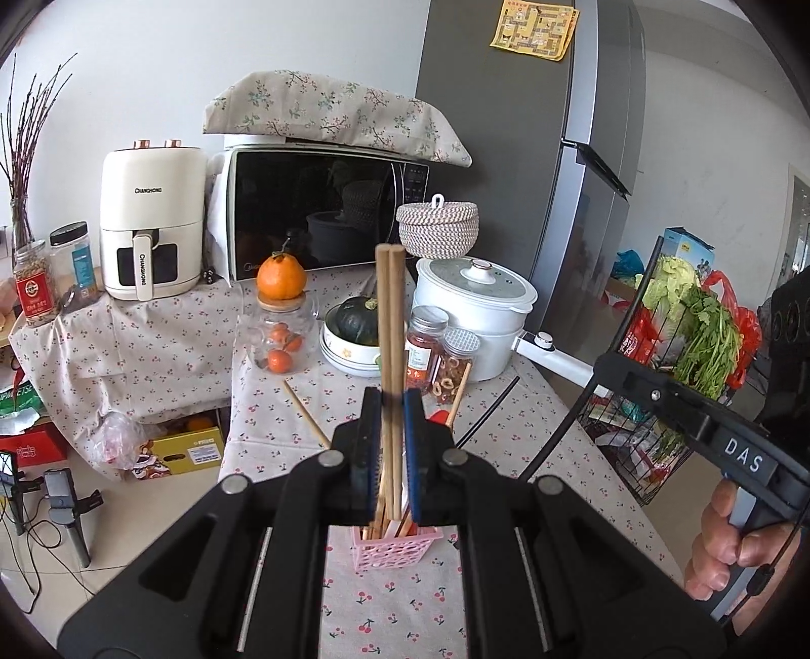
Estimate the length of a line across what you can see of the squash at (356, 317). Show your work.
Actual span ≈ 8.5 cm
Opposite edges: (356, 296), (356, 343)
Span in the image = 343 - 296 = 47 px
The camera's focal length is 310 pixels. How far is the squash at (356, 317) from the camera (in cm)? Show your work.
Distance = focal length * actual span / span in the image = 310 * 8.5 / 47 = 56.1 cm
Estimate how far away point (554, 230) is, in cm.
64.6
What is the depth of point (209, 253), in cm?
56.6
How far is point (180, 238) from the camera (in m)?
0.471
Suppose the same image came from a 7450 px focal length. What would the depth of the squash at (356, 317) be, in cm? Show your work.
Distance = focal length * actual span / span in the image = 7450 * 8.5 / 47 = 1347.3 cm
